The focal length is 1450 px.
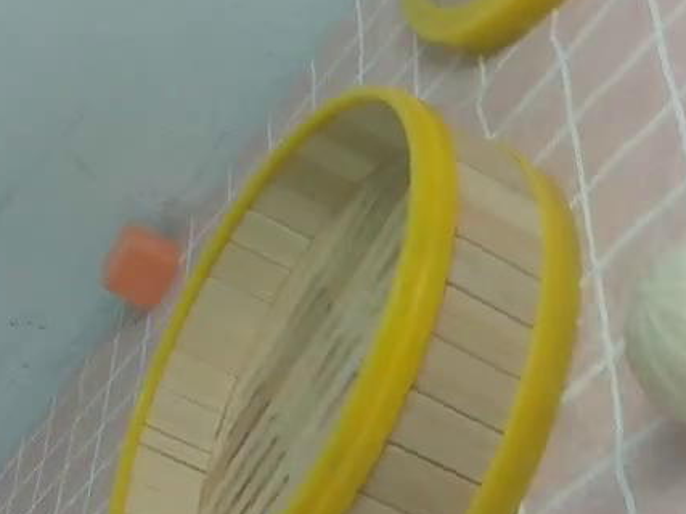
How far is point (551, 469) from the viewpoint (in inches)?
18.06

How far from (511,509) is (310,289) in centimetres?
18.0

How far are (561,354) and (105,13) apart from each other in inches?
18.52

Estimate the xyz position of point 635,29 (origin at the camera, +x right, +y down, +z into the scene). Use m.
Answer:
(0.107, -0.083, 0.534)

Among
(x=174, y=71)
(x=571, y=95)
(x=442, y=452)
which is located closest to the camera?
(x=442, y=452)

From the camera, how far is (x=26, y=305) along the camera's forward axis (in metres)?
1.009

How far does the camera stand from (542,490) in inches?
18.11

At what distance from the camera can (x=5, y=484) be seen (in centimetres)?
107.2

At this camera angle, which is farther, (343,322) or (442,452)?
(343,322)

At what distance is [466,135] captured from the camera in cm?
51.6

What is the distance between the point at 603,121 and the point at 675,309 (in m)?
0.168

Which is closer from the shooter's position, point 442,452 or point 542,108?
point 442,452

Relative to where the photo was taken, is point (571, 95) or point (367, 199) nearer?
point (571, 95)

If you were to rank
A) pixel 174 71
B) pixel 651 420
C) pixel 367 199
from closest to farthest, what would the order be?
1. pixel 651 420
2. pixel 367 199
3. pixel 174 71

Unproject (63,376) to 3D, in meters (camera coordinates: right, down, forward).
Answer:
(-0.202, 0.087, 1.057)

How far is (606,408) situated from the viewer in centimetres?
44.9

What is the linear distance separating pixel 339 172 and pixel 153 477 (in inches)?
5.99

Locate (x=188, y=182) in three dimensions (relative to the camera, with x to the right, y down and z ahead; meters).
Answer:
(-0.099, -0.048, 0.942)

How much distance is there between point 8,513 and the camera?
1.030 meters

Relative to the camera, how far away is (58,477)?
0.956 m

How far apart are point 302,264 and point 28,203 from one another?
36.8 centimetres

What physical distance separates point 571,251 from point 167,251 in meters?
0.476

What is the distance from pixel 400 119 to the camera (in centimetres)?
51.2
